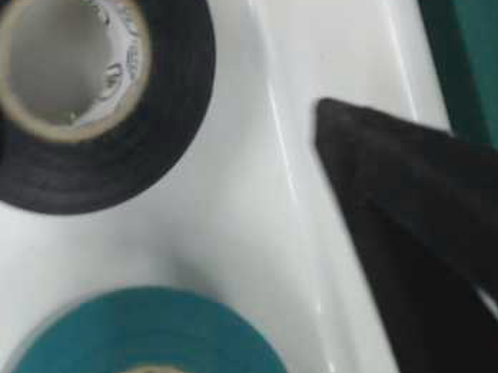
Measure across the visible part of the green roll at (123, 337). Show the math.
True size ~ 5.3 cm
Opposite edges: (30, 337), (264, 337)
Size in pixels = 264 - 30 = 234 px
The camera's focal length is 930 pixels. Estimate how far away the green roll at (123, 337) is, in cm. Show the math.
Depth = focal length * true size / size in pixels = 930 * 5.3 / 234 = 21.1 cm
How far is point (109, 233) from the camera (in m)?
0.23
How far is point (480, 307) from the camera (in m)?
0.12
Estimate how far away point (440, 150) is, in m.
0.12
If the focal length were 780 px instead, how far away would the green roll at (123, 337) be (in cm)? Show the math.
Depth = focal length * true size / size in pixels = 780 * 5.3 / 234 = 17.7 cm
